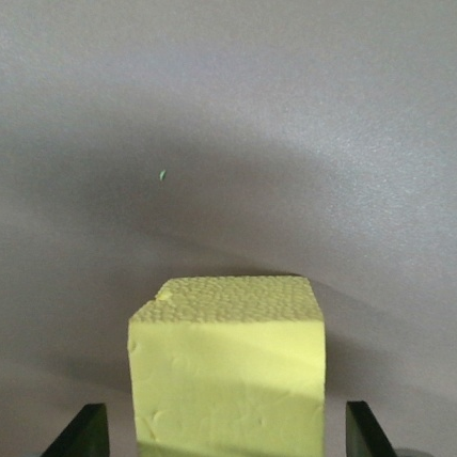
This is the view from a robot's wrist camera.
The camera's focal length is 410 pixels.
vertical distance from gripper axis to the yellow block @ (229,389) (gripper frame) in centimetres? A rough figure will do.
3cm up.
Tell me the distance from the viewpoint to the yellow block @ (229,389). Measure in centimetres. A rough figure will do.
12cm.
